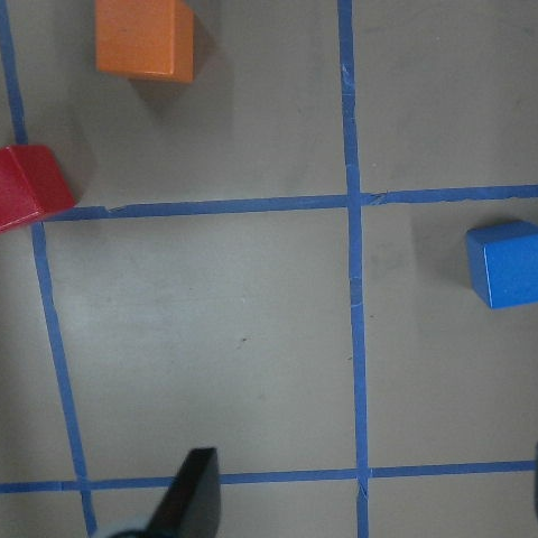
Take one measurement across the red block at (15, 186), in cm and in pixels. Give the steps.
Real size ~ 5.1 cm
Edges: (2, 148), (28, 223)
Apparent size = sqrt((28 - 2)**2 + (223 - 148)**2) = 79 px
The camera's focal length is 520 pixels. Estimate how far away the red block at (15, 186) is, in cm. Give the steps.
Distance from the camera = focal length * real size / apparent size = 520 * 5.1 / 79 = 33.6 cm
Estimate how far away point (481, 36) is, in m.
0.37
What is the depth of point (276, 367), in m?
0.43
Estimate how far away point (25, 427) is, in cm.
44.0
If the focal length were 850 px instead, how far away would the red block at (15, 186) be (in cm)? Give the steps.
Distance from the camera = focal length * real size / apparent size = 850 * 5.1 / 79 = 54.9 cm
